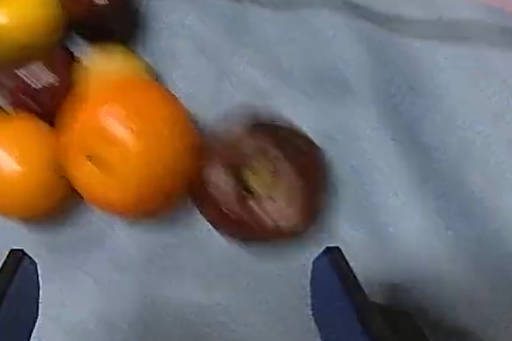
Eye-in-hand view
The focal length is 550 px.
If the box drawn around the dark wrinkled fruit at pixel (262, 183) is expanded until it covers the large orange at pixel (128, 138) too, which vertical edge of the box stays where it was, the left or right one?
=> right
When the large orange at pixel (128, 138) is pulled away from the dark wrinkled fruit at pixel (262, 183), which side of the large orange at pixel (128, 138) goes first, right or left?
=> left
